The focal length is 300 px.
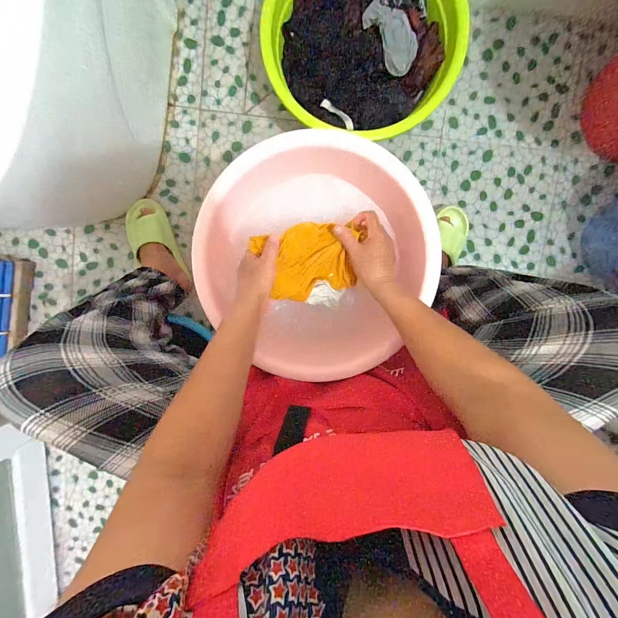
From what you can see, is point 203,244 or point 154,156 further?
point 154,156

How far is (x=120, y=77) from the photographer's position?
54.1 centimetres

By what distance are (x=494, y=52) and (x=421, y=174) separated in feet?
1.036

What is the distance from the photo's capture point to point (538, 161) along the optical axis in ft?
2.441

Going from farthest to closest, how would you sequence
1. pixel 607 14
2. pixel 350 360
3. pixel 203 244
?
1. pixel 607 14
2. pixel 350 360
3. pixel 203 244

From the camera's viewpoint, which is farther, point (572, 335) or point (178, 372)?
point (178, 372)

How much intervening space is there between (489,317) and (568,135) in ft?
2.084

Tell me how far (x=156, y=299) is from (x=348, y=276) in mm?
357

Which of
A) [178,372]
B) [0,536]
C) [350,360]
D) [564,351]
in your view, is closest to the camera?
[564,351]

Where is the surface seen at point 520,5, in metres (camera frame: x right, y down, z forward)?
(0.486, -0.699, 0.688)

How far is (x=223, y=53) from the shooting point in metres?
0.725

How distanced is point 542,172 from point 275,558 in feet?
3.148

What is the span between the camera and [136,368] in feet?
1.285

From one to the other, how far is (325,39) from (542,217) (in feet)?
2.176

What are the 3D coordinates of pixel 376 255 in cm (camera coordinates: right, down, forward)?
(10.6, -8.4, 46.8)

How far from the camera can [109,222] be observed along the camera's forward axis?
78.7 centimetres

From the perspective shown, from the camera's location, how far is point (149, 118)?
67.3 cm

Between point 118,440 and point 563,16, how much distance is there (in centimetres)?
118.7

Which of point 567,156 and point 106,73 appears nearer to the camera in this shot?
point 106,73

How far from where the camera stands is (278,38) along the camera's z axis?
610 mm

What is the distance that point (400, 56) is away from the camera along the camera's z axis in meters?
0.604

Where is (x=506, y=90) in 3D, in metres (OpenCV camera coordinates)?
(0.477, -0.527, 0.722)

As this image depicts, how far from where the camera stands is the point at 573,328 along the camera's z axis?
342 millimetres
